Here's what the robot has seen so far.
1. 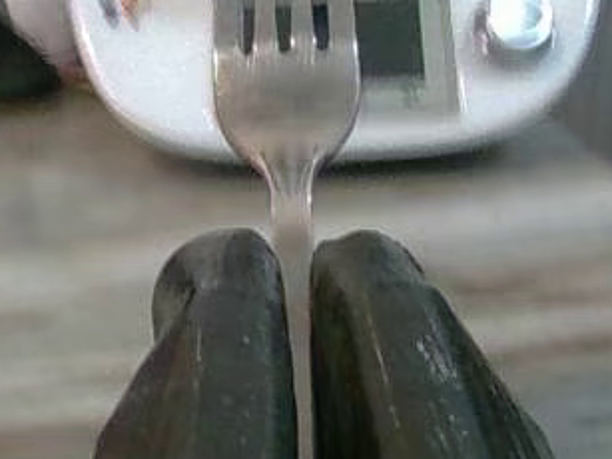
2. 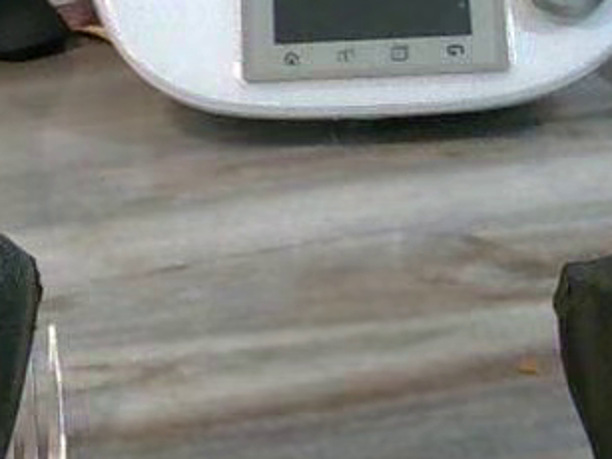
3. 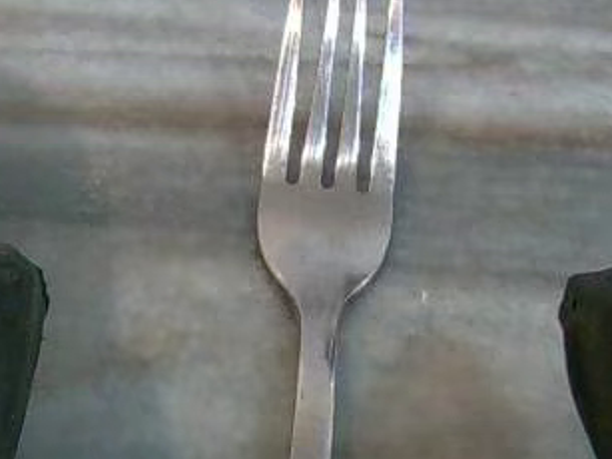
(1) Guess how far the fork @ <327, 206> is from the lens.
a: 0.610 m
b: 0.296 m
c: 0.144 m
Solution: c
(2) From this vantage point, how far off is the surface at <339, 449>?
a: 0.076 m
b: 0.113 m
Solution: b
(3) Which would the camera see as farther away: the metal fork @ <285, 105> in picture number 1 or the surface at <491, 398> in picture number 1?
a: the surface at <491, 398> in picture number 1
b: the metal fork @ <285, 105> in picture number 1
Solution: b
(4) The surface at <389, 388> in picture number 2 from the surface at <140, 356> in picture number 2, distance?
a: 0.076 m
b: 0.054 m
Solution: a
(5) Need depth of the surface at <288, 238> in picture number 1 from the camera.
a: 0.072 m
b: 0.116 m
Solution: b
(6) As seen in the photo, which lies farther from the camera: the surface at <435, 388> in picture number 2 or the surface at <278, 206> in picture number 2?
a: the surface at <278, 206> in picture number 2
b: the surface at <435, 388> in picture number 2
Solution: a
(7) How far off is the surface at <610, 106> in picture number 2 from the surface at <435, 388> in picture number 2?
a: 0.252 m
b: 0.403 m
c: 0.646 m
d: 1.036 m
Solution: a
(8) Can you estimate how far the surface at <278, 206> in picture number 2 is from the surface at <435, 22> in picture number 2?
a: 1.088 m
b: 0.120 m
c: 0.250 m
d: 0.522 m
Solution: b
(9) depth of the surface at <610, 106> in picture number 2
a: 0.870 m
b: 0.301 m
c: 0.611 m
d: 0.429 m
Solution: d
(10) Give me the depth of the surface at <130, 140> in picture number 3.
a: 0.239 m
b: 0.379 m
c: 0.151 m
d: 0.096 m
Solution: c
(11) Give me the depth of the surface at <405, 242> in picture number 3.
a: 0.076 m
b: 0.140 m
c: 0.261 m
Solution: b
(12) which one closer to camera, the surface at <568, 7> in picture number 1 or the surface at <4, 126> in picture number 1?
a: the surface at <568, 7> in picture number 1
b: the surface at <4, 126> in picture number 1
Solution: a
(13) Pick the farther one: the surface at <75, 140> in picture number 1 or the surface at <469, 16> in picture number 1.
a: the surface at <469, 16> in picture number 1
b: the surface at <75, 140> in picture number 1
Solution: b
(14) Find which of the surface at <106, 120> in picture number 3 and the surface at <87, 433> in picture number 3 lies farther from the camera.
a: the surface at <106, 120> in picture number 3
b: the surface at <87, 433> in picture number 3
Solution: a
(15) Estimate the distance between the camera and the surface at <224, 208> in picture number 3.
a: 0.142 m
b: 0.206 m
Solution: a
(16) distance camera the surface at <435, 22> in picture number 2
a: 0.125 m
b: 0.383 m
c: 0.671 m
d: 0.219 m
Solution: b
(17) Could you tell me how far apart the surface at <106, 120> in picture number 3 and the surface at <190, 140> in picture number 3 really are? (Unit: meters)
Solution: 0.017 m
